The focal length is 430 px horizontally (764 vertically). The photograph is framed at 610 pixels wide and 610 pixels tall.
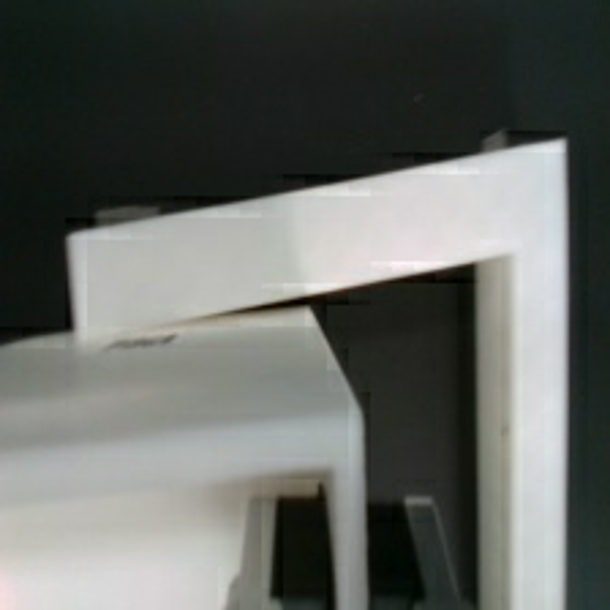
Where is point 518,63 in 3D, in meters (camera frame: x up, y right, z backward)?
(0.055, 0.086, -0.178)

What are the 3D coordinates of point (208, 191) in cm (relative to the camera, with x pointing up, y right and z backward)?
(2.5, -4.1, -17.4)

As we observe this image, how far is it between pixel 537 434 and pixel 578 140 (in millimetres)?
76

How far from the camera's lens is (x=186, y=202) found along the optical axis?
17.4 cm

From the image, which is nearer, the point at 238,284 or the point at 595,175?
the point at 238,284

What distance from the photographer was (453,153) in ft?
0.59

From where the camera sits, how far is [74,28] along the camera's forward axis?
0.545ft

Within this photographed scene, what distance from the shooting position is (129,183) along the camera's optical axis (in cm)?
17.2

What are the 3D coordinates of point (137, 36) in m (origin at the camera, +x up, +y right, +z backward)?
(0.058, -0.067, -0.168)

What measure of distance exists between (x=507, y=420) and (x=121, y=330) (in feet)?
0.46

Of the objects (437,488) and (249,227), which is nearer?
(249,227)

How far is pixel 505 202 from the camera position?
15.2 cm

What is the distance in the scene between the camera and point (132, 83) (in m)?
0.17

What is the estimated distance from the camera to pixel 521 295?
155 millimetres

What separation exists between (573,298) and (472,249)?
0.07 meters

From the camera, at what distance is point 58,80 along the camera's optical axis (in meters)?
0.17

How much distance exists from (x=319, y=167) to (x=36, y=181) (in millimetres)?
112

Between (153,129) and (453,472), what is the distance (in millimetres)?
151

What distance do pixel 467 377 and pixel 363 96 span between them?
0.08 metres

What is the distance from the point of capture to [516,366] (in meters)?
0.16

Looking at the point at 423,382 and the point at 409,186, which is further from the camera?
the point at 423,382
